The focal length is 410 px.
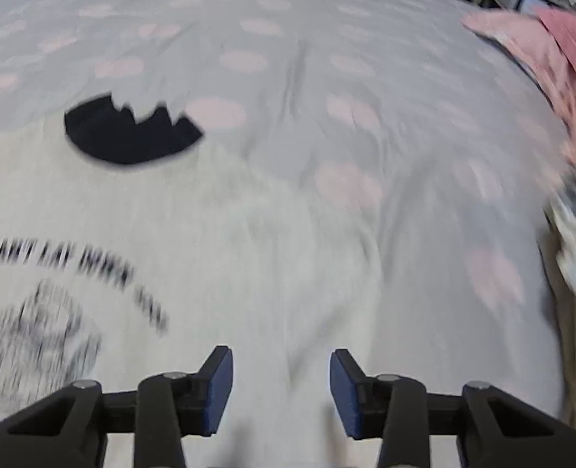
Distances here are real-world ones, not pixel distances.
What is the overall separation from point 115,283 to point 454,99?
0.581 m

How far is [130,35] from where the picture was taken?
604 mm

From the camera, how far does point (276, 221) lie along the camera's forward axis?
15.06 inches

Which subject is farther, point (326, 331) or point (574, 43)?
point (574, 43)

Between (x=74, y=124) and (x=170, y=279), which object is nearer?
(x=170, y=279)

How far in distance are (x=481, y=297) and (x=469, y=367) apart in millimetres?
80

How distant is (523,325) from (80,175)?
1.516 feet

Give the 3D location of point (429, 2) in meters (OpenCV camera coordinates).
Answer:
(0.412, -0.683, 1.027)

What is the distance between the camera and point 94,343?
10.34 inches

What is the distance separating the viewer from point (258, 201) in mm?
395

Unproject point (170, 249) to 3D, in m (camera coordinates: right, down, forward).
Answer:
(-0.097, 0.012, 0.335)

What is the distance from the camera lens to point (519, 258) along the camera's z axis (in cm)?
41.0

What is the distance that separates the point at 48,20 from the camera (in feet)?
2.086

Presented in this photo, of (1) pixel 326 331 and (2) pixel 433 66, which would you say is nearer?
(1) pixel 326 331

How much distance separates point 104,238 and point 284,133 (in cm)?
24.3

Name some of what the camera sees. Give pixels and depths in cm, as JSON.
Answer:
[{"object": "blurred black printed graphic", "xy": [14, 329], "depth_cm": 25.3}, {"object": "white t-shirt", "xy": [191, 240], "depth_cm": 34.7}, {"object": "pale grey T-shirt", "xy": [235, 240], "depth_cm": 35.9}]

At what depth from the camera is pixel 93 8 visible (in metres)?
0.682

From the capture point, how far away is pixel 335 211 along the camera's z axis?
404 mm
